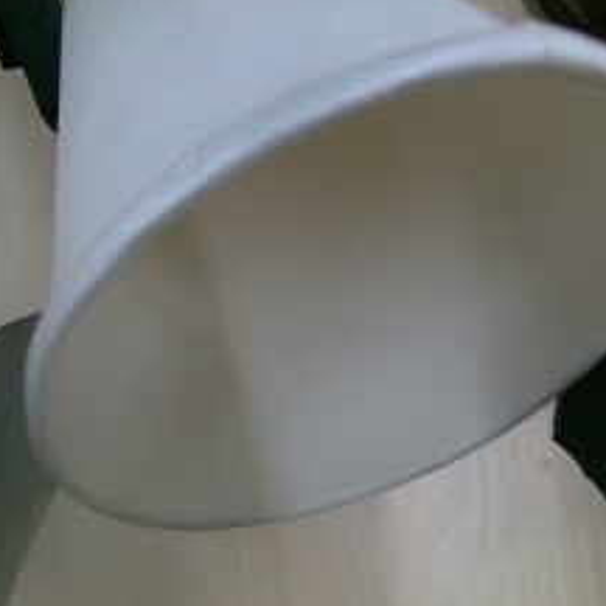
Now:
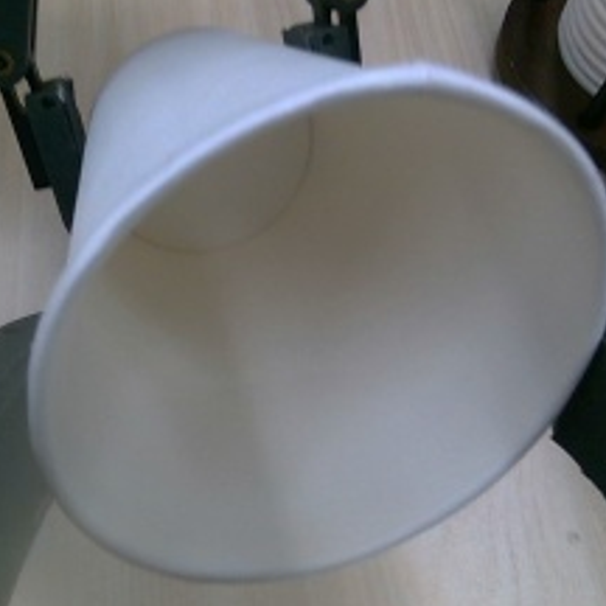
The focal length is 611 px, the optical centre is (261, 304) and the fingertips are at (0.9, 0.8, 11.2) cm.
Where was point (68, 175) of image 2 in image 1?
[43, 59]
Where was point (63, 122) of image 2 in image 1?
out of view
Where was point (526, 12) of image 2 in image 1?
out of view
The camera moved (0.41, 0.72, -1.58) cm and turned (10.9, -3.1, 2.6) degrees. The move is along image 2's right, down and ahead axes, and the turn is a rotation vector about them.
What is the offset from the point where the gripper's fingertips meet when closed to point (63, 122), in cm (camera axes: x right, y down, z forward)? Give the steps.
Same point in image 1: out of view, so can't triangulate
Depth ~ 12.9 cm
Right of the camera = (x - centre x) * depth / focal length = (63 - 261) * 12.9 / 611 = -4.2 cm
Down from the camera = (y - centre y) * depth / focal length = (122 - 304) * 12.9 / 611 = -3.8 cm
Offset = (right, down, depth) - fingertips = (-4.2, -3.8, 12.9) - (0.9, 0.8, 11.2) = (-5.1, -4.6, 1.7) cm
Would the fingertips close on that exact spot? no
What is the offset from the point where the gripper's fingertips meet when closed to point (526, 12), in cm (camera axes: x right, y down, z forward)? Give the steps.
Same point in image 1: out of view, so can't triangulate
Depth ~ 24.1 cm
Right of the camera = (x - centre x) * depth / focal length = (526 - 261) * 24.1 / 611 = 10.5 cm
Down from the camera = (y - centre y) * depth / focal length = (12 - 304) * 24.1 / 611 = -11.5 cm
Offset = (right, down, depth) - fingertips = (10.5, -11.5, 24.1) - (0.9, 0.8, 11.2) = (9.6, -12.3, 12.9) cm
Would the fingertips close on that exact spot? no
